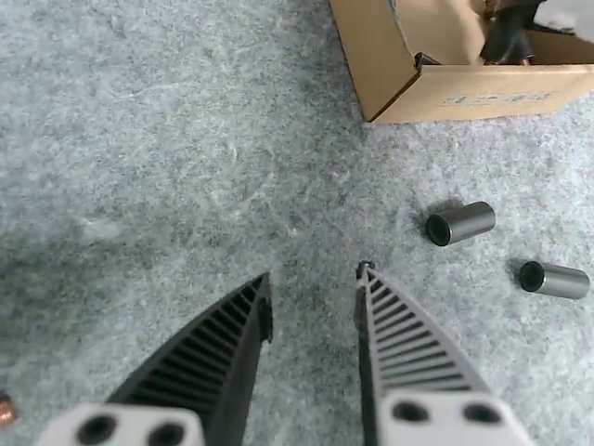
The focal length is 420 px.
Range to pixel [284, 359] (inches)? Format: JSON
Answer:
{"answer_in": 7.2}
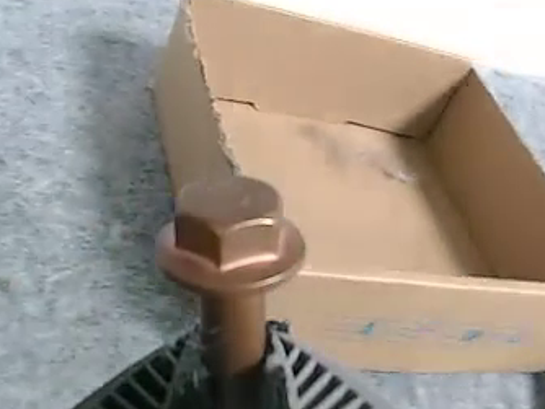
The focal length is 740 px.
Range to pixel [225, 356] (inches)? Format: JSON
Answer:
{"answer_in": 4.3}
